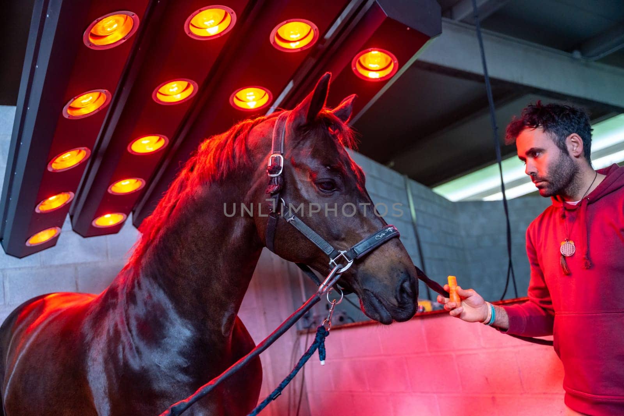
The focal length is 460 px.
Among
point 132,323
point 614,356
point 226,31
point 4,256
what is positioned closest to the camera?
point 614,356

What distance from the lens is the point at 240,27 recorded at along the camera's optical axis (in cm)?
177

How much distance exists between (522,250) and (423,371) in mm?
5362

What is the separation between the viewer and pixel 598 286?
1101 mm

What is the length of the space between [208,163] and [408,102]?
377cm

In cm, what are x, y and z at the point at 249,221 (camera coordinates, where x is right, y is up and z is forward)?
(-17, -4, 122)

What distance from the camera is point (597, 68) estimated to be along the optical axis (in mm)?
4578

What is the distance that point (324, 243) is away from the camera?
43.4 inches

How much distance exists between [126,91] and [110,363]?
1096 millimetres

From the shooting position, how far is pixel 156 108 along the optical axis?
1.88 m

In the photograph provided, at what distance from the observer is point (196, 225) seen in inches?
49.9

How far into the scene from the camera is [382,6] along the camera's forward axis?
169 cm

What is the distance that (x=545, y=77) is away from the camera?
431 centimetres

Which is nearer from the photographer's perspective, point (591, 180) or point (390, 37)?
point (591, 180)

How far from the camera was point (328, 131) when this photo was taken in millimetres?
1210

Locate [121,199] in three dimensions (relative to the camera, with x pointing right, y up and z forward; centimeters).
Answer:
(-100, 5, 240)

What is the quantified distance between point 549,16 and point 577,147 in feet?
10.5

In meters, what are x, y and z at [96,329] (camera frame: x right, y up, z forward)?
(-0.64, -0.36, 1.36)

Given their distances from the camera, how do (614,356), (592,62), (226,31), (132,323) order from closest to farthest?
1. (614,356)
2. (132,323)
3. (226,31)
4. (592,62)

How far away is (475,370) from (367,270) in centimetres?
105

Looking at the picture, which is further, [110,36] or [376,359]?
[376,359]

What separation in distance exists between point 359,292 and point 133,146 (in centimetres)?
143

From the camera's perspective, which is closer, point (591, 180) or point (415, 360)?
point (591, 180)
